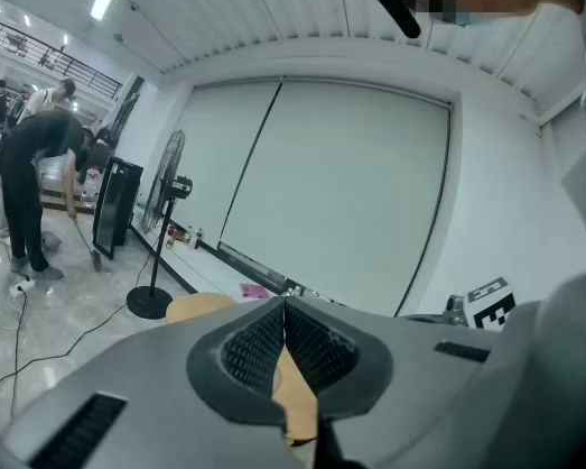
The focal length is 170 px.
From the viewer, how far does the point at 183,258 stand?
1.577 meters

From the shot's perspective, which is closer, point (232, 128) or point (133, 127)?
point (232, 128)

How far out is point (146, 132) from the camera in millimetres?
1987

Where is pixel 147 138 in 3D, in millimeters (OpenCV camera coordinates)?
(-2392, -1531, 1958)

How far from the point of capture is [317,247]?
53.62 inches

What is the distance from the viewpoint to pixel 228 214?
1638mm

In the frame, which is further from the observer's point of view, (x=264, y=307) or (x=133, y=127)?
(x=133, y=127)

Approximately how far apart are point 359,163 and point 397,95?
2.627 ft

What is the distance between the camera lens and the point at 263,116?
1.519 meters

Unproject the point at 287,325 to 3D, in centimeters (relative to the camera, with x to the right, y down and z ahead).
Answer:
(-0.3, 6.0, 10.6)

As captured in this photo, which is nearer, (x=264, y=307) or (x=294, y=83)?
(x=264, y=307)

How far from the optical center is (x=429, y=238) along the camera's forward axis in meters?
1.114

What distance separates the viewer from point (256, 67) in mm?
1390

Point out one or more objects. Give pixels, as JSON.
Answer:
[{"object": "person", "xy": [33, 191]}]

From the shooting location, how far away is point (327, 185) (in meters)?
1.335

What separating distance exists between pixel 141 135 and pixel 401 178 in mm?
3856

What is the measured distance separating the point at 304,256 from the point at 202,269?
3.191 ft

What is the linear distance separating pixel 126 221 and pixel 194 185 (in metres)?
1.004
